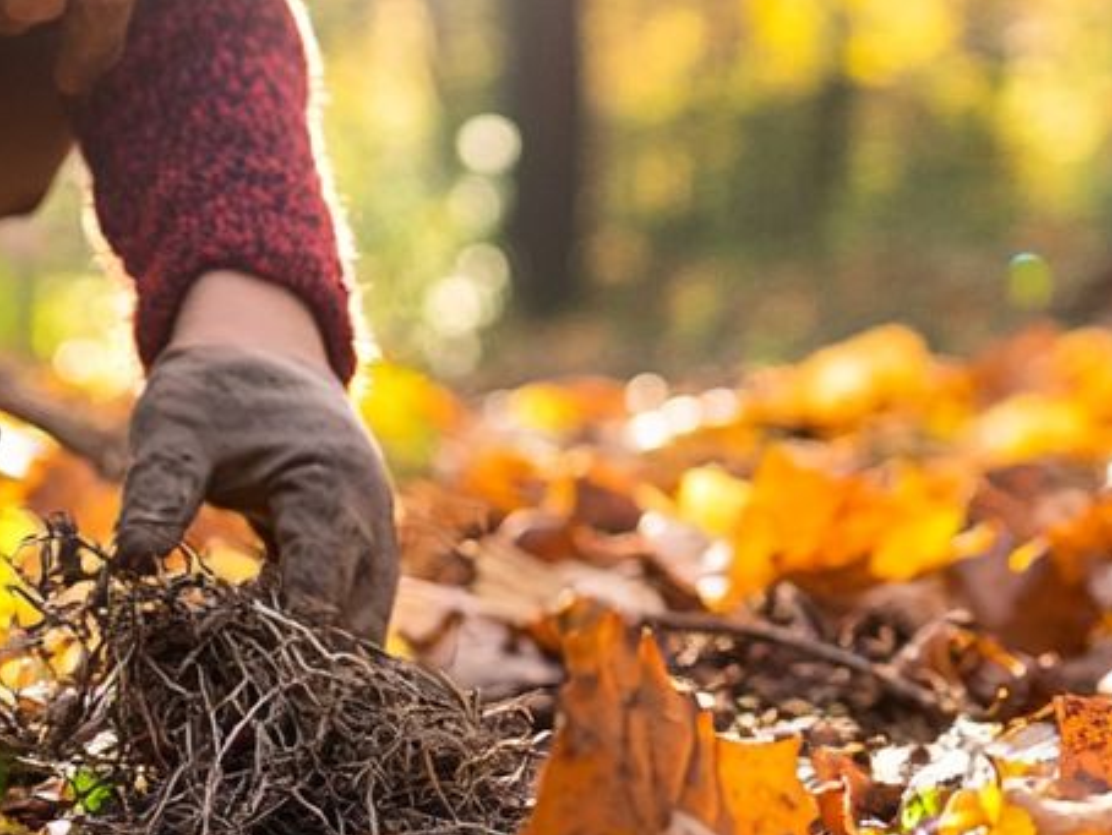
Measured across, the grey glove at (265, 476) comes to 0.3 feet.
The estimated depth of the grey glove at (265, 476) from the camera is 4.7 feet.
